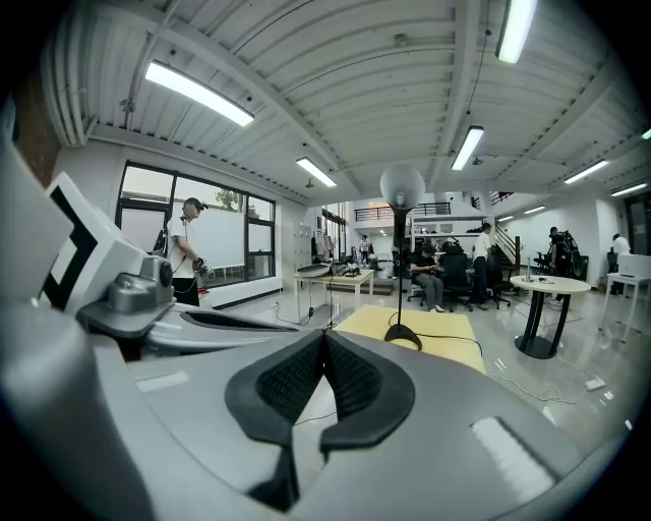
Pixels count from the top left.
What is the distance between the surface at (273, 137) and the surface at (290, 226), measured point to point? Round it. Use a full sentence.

In the real scene, the surface at (273, 137) and the surface at (290, 226) are separated by 6.7 metres, point to point.

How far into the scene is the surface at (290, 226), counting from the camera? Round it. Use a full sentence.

Measured from the camera, the surface at (290, 226) is 12.0 metres away.

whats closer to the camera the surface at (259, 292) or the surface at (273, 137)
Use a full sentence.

Of the two, the surface at (259, 292) and the surface at (273, 137), the one nearest the camera is the surface at (273, 137).

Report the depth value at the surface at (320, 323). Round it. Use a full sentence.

The surface at (320, 323) lies at roughly 6.6 metres from the camera.

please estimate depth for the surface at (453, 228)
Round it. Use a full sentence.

By my estimate, the surface at (453, 228) is 10.1 metres from the camera.

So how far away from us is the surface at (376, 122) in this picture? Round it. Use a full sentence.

Looking through the camera, the surface at (376, 122) is about 5.3 metres away.

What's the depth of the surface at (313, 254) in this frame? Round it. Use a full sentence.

The camera sees the surface at (313, 254) at a depth of 14.5 metres.

